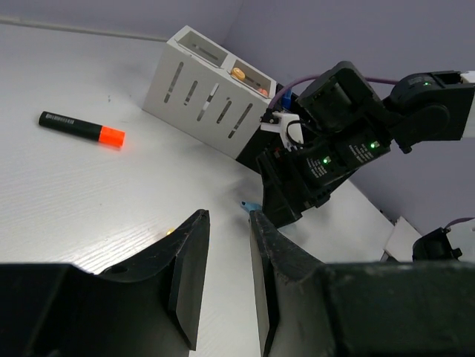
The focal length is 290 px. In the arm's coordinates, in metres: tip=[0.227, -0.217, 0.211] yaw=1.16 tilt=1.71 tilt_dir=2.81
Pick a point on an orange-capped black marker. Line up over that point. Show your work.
Orange-capped black marker: pixel (107, 135)
Spot straight below the gripper: (130, 344)
Gap right in the picture ≈ -0.105 m
Gap up in the picture ≈ 0.244 m
Picture right, in the arm's axes = (cos(yaw), sin(yaw)) = (cos(1.16), sin(1.16)) = (0.399, 0.917)
Picture up, in the arm's axes = (-sin(yaw), cos(yaw)) = (-0.917, 0.399)
Move = gap right × picture right + gap up × picture up = -0.105 × (0.399, 0.917) + 0.244 × (-0.917, 0.399) = (-0.266, 0.001) m
New position = tip + move = (0.227, -0.217) + (-0.266, 0.001) = (-0.039, -0.216) m
Length of the move = √((-0.266)² + 0.001²) = 0.266 m
Already lined up (within 0.02 m)? 0.266 ≥ 0.02, so no
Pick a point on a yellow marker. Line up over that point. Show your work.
Yellow marker: pixel (236, 72)
Spot straight below the gripper: (130, 344)
Gap right in the picture ≈ 0.032 m
Gap up in the picture ≈ 0.363 m
Picture right, in the arm's axes = (cos(yaw), sin(yaw)) = (cos(1.16), sin(1.16)) = (0.399, 0.917)
Picture up, in the arm's axes = (-sin(yaw), cos(yaw)) = (-0.917, 0.399)
Move = gap right × picture right + gap up × picture up = 0.032 × (0.399, 0.917) + 0.363 × (-0.917, 0.399) = (-0.320, 0.174) m
New position = tip + move = (0.227, -0.217) + (-0.320, 0.174) = (-0.093, -0.043) m
Length of the move = √((-0.320)² + 0.174²) = 0.364 m
Already lined up (within 0.02 m)? 0.364 ≥ 0.02, so no
